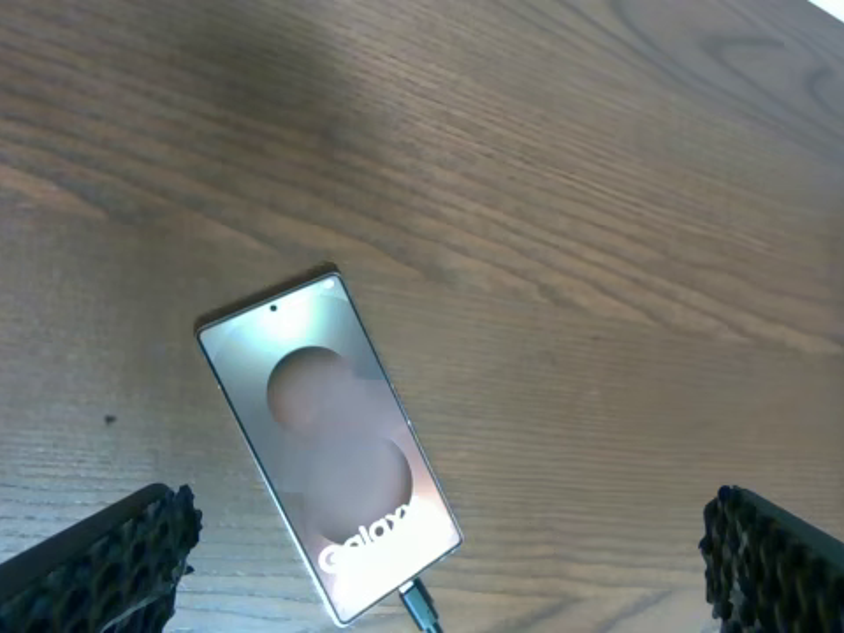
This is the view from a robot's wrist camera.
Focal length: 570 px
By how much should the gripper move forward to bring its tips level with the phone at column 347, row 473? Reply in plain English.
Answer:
Roughly 0.157 m.
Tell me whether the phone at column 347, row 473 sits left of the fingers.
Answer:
yes
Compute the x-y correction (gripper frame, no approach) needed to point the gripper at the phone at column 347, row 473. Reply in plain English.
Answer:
Go 0.053 m to the left and 0.129 m down.
